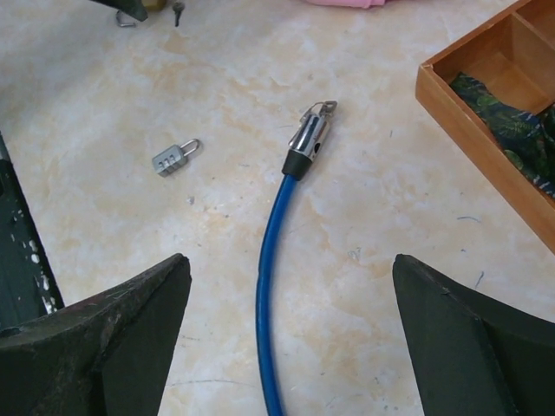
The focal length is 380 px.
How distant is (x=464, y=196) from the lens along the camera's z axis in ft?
1.018

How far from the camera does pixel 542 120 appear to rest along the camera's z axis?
26.1 centimetres

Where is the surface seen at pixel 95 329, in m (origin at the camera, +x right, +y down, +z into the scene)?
(-0.039, 0.026, 0.082)

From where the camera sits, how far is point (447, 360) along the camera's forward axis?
0.094 metres

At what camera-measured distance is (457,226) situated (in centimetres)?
30.5

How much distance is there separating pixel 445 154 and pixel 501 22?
0.116 meters

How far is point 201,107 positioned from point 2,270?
27.7cm

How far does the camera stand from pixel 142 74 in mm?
452

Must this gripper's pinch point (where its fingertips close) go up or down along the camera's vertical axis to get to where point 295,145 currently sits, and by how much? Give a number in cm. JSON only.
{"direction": "up", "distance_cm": 7.9}

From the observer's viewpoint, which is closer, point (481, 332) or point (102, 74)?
point (481, 332)

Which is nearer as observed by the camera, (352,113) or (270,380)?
(270,380)

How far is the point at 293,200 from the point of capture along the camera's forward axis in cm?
35.3

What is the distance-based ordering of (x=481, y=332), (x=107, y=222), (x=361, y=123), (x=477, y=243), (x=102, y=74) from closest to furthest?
(x=481, y=332), (x=477, y=243), (x=361, y=123), (x=107, y=222), (x=102, y=74)

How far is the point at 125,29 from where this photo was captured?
1.581 ft

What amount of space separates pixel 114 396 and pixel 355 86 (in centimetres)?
34.5

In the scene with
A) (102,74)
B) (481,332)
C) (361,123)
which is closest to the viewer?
(481,332)

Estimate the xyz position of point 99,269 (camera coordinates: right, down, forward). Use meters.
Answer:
(-0.179, 0.062, 0.391)

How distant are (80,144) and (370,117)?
33.0cm

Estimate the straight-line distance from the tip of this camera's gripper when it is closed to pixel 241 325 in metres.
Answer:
0.205

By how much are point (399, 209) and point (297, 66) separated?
0.614ft

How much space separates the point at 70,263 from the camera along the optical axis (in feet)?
1.319

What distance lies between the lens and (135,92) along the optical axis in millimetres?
447

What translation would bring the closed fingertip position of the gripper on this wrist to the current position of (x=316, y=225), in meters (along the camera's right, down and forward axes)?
(0.030, -0.005, 0.191)

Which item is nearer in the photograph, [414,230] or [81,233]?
[414,230]

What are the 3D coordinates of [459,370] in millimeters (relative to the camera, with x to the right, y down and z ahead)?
(44, 40, 88)

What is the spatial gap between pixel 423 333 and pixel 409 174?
9.42 inches

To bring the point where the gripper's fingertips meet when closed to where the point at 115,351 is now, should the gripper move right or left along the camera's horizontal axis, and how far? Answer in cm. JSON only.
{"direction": "left", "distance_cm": 4.5}
